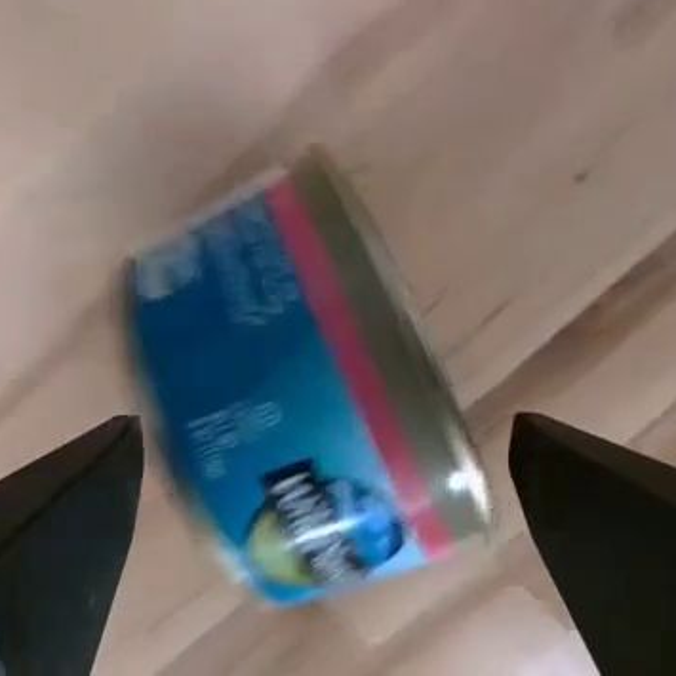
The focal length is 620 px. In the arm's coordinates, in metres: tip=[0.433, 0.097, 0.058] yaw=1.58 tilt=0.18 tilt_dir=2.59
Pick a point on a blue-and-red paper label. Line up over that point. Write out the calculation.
Blue-and-red paper label: pixel (294, 402)
Spot straight below the gripper: (336, 439)
Offset right in the picture ≈ -0.009 m
Offset up in the picture ≈ 0.011 m
Picture right, in the arm's axes = (cos(yaw), sin(yaw)) = (cos(1.58), sin(1.58)) = (-0.009, 1.000)
Picture up, in the arm's axes = (-sin(yaw), cos(yaw)) = (-1.000, -0.009)
Move = offset right * picture right + offset up * picture up = -0.009 * (-0.009, 1.000) + 0.011 * (-1.000, -0.009) = (-0.011, -0.009) m
New position = tip + move = (0.433, 0.097) + (-0.011, -0.009) = (0.422, 0.088) m
Distance to move = sqrt((-0.011)^2 + (-0.009)^2) = 0.014 m
Lined up before moving (within 0.02 m)? 0.014 < 0.02, so yes
